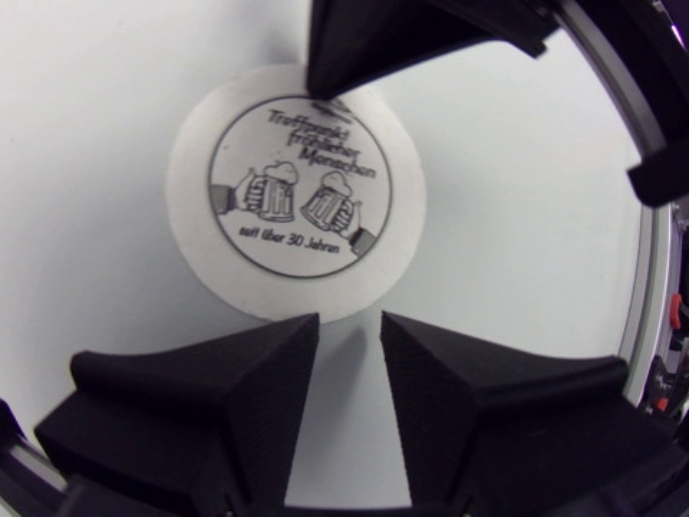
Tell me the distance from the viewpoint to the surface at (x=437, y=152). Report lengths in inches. 5.5 inches
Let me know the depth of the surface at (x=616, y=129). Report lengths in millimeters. 226 millimeters
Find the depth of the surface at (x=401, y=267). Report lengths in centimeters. 13.0 centimeters
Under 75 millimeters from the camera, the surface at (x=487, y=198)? no
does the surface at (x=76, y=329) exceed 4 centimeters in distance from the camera yes
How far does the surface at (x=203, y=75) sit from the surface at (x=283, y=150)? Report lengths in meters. 0.045 meters
